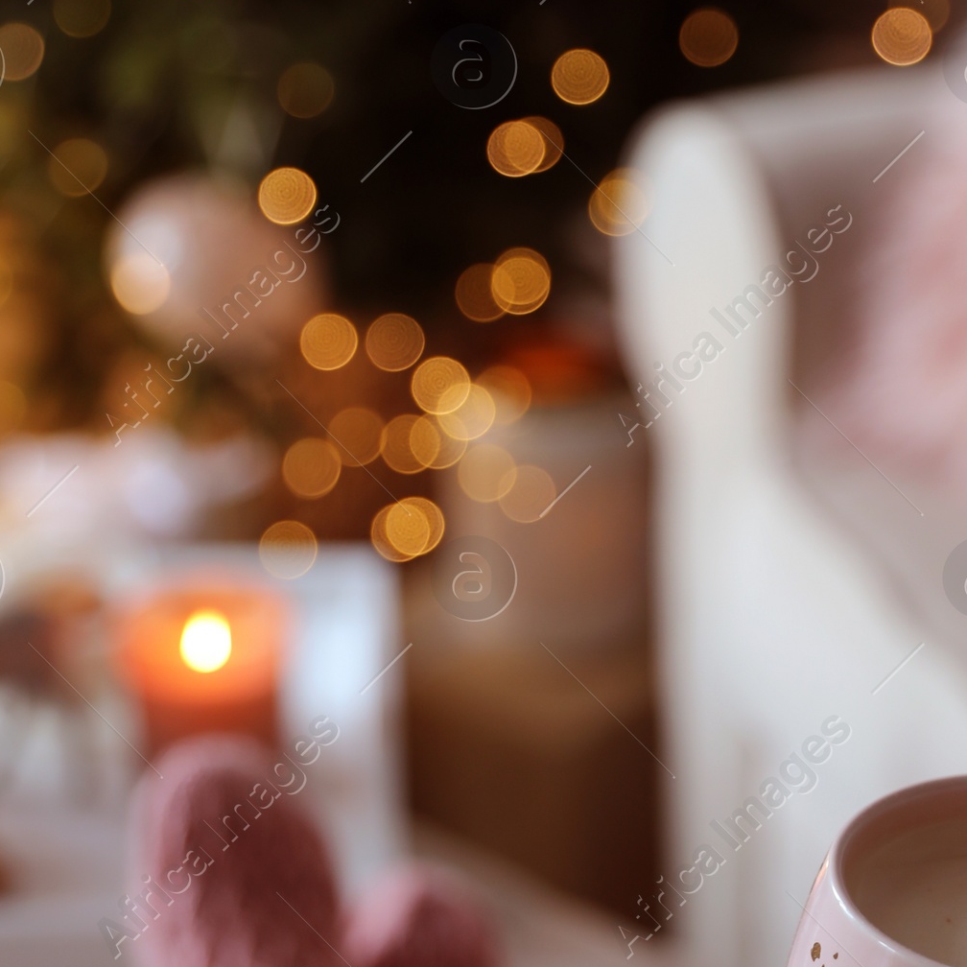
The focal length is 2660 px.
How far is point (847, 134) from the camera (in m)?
1.199
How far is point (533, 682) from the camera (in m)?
1.499
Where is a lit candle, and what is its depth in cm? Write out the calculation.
Pixel: (202, 660)
Endpoints: (122, 674), (281, 647)
Apparent size = sqrt((281 - 122)^2 + (674 - 647)^2) = 161 px
True size: about 6.8 cm
Depth = focal length * true size / apparent size = 2660 * 6.8 / 161 = 112.3 cm
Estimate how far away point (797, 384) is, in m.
1.193
